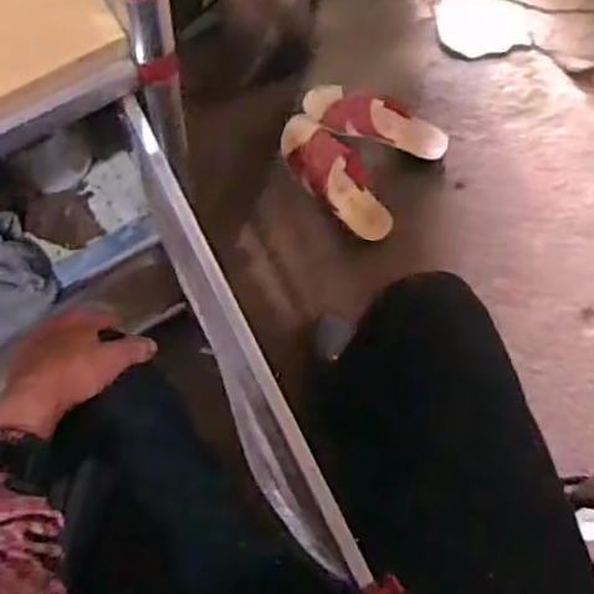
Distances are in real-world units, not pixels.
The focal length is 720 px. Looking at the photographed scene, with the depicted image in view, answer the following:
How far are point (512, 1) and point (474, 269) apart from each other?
0.51 m

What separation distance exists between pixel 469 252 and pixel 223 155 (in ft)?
1.40

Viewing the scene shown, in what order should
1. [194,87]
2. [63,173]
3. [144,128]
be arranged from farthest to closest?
[194,87]
[63,173]
[144,128]

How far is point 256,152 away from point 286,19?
0.662 ft

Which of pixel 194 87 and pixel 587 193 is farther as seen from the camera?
pixel 587 193

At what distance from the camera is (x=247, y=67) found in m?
1.05

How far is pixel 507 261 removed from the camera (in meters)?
1.18

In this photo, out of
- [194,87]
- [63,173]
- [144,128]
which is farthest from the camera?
[194,87]

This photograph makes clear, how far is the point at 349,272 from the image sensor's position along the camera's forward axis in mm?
1140

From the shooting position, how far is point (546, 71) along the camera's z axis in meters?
1.24

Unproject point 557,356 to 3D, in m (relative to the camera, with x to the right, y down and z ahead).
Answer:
(0.409, 0.091, 1.151)

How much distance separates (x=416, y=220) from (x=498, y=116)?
246 mm

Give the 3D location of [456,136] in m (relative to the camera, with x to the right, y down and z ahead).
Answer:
(0.263, -0.267, 1.182)

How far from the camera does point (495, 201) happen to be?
1.19m

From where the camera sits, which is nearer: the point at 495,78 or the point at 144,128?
the point at 144,128

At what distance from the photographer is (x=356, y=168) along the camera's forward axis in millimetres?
1135

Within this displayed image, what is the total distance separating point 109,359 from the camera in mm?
546

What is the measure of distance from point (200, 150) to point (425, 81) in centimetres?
41.5

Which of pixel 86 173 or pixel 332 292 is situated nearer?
pixel 86 173

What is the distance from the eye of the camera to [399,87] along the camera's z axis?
1.21m

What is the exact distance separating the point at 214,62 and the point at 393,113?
0.994 feet

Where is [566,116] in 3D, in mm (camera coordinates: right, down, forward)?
(458, -309, 1221)

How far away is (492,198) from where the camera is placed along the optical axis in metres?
1.19
